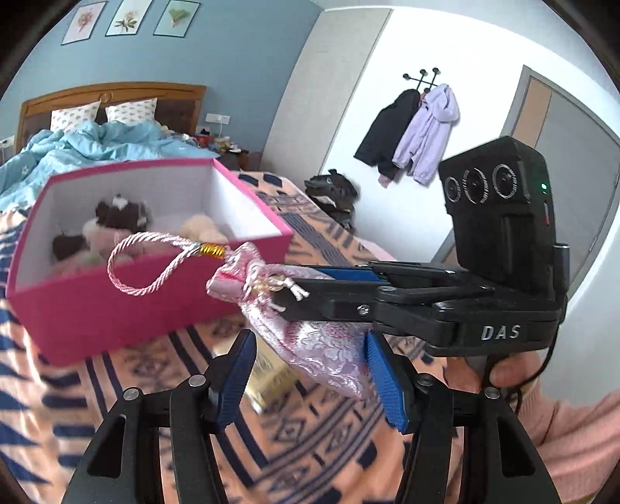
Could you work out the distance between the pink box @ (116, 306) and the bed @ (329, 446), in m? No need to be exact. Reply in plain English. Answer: Roughly 0.2 meters in a straight line.
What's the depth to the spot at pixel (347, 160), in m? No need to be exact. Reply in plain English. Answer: I'd say 1.7 meters.
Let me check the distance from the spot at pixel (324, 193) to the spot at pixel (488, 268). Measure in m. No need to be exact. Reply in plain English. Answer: Straight line: 1.6 meters.
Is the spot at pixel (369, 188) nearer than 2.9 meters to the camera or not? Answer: yep
